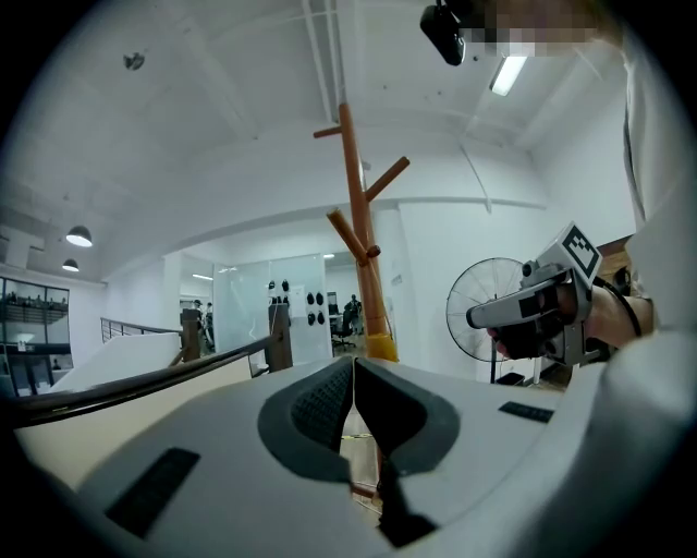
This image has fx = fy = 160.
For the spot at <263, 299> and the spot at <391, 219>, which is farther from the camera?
the spot at <263, 299>
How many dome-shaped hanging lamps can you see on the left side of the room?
You can see two dome-shaped hanging lamps on the left.
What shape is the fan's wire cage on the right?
The fan's wire cage is round.
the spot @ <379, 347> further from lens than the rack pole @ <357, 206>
no
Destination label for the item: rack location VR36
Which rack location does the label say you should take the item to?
Rack location VR36
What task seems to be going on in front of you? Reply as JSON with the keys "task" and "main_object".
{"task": "working at a wooden rack with hand-held grippers", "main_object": "wooden rack with pegs"}
